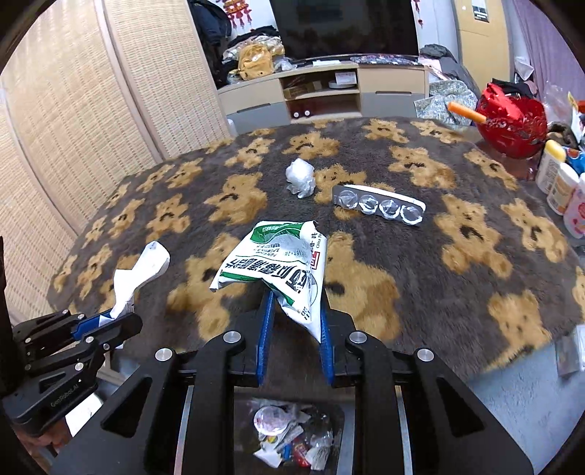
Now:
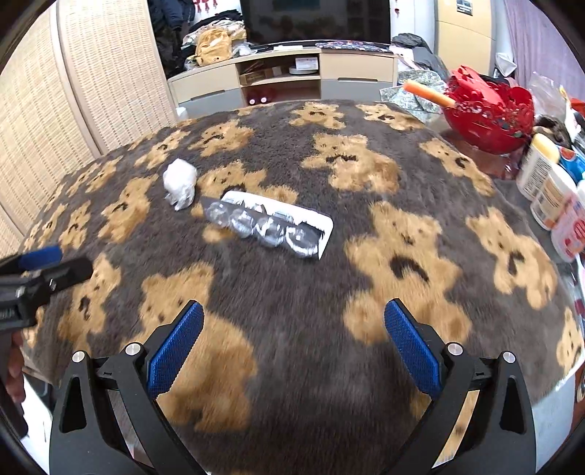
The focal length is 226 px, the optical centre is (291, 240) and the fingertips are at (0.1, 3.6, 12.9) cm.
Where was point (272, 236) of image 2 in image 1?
[392, 212]
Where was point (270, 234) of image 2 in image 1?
[390, 211]
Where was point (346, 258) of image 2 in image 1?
[437, 226]
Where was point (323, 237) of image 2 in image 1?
[422, 214]
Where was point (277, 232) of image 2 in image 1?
[395, 209]
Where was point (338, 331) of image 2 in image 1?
[442, 266]
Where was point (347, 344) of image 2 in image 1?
[448, 273]
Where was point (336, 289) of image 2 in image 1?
[435, 243]
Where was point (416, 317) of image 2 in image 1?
[481, 260]
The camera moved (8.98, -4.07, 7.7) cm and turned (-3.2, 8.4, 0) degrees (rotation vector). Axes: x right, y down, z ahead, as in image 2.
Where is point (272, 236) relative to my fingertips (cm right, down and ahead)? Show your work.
Same point in image 1: (392, 212)
Lens distortion: too large to triangulate
Depth ~ 16.8 cm
Right of the camera = (x - centre x) * depth / focal length = (272 - 291) * 16.8 / 226 = -1.4 cm
Down from the camera = (y - centre y) * depth / focal length = (236 - 240) * 16.8 / 226 = -0.3 cm
From the fingertips = (right, down, depth) - fingertips = (-1.4, -0.3, 16.8) - (0.1, 3.6, 12.9) = (-1.5, -3.9, 3.9) cm
If I closed now, would that point be between the fingertips? no
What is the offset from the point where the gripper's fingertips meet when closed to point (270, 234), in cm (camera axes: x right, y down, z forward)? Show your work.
Same point in image 1: (390, 211)
Lens distortion: too large to triangulate
Depth ~ 16.8 cm
Right of the camera = (x - centre x) * depth / focal length = (270 - 291) * 16.8 / 226 = -1.6 cm
Down from the camera = (y - centre y) * depth / focal length = (234 - 240) * 16.8 / 226 = -0.4 cm
From the fingertips = (right, down, depth) - fingertips = (-1.6, -0.4, 16.8) - (0.1, 3.6, 12.9) = (-1.7, -4.0, 3.9) cm
If I closed now, would that point be between the fingertips? no
